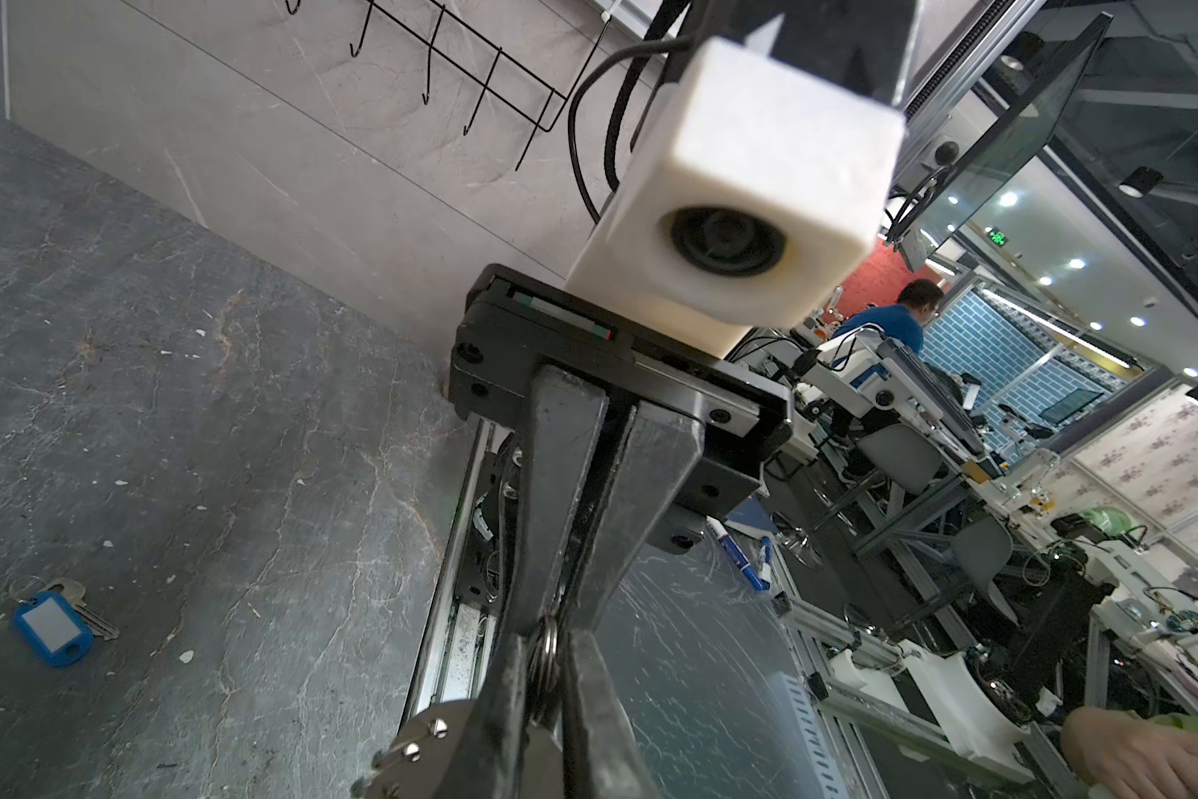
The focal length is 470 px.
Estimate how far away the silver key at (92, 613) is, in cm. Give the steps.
Physical span ≈ 5.5 cm
Endpoints: (54, 578), (117, 636)
Apparent span = √((117 - 54)² + (636 - 578)²) = 86 px
Distance = focal length · physical span / apparent span = 470 · 5.5 / 86 = 30.1 cm
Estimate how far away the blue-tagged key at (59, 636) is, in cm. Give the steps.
Physical span ≈ 4.8 cm
Endpoints: (28, 599), (79, 659)
Apparent span = √((79 - 28)² + (659 - 599)²) = 79 px
Distance = focal length · physical span / apparent span = 470 · 4.8 / 79 = 28.6 cm
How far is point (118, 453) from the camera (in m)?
0.375
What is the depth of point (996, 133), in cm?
43.8
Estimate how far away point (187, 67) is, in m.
0.593
